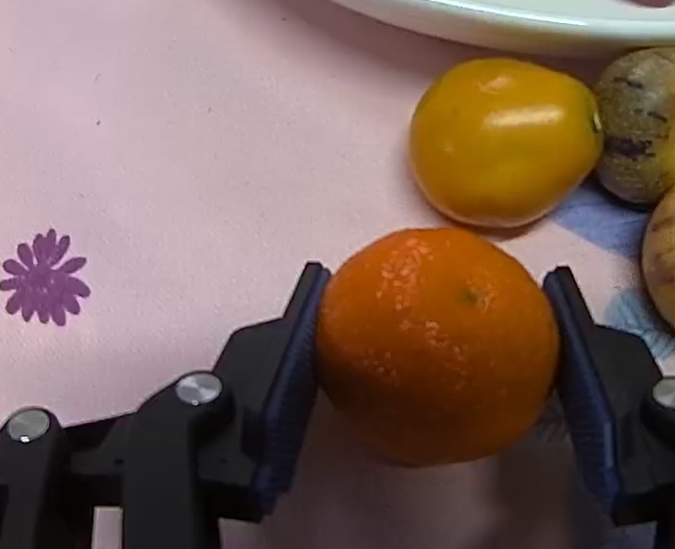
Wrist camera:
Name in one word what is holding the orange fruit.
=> Gripper
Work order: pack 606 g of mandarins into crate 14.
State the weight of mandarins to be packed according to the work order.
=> The work order calls for 606 g of mandarins.
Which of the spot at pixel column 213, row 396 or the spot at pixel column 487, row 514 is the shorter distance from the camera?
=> The spot at pixel column 213, row 396
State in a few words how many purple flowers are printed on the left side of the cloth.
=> One purple flower
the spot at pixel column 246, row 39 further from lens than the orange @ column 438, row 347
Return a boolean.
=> True
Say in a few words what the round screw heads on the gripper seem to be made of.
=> Shiny metal
